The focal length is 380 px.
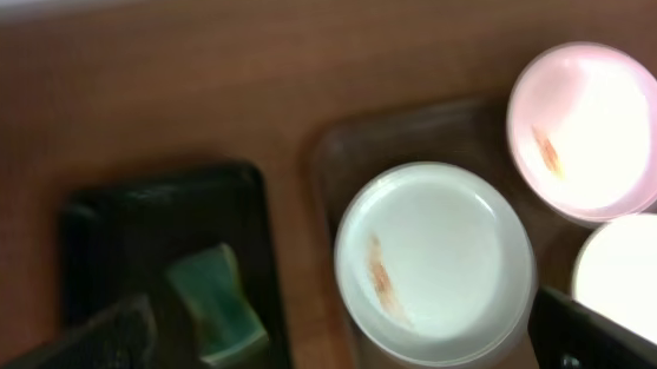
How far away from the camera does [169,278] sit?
38.0 centimetres

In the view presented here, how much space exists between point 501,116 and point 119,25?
45.2cm

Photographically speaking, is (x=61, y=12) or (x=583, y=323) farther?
(x=61, y=12)

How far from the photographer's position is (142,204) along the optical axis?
0.397 metres

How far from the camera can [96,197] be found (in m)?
0.400

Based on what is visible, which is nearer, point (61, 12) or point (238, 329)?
point (238, 329)

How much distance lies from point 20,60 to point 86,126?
117 millimetres

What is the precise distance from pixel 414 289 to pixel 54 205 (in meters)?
0.373

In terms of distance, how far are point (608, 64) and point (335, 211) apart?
0.335m

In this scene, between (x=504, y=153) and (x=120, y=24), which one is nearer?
(x=504, y=153)

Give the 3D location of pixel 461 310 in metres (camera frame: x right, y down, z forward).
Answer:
(0.131, 0.123, 0.370)

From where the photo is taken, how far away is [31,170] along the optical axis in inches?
16.07

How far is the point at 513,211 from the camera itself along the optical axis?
38.3cm

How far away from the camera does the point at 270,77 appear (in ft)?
1.420

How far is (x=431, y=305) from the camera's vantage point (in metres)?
0.373

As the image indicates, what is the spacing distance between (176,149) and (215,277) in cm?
14.4

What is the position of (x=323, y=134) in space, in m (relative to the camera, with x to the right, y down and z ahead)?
(-0.005, -0.054, 0.416)

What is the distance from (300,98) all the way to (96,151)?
0.733ft

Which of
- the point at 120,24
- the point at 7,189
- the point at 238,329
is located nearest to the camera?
the point at 238,329

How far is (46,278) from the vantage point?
383 millimetres

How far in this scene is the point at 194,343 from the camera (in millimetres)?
366

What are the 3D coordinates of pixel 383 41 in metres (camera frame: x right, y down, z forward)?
(0.065, -0.168, 0.443)

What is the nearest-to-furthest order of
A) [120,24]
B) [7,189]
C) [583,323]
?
[583,323], [7,189], [120,24]
